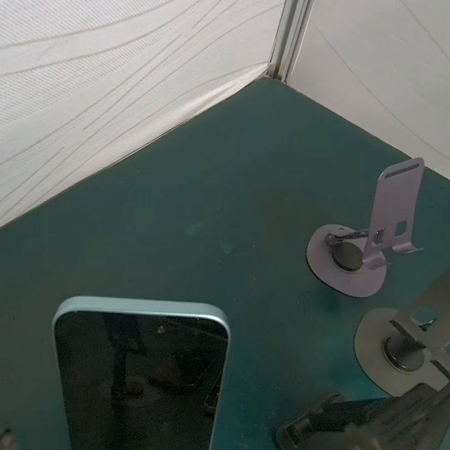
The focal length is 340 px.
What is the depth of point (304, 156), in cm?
45.7
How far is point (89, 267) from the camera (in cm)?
35.0
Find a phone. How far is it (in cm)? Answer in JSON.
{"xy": [141, 354], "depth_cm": 13.8}
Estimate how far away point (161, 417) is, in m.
0.157
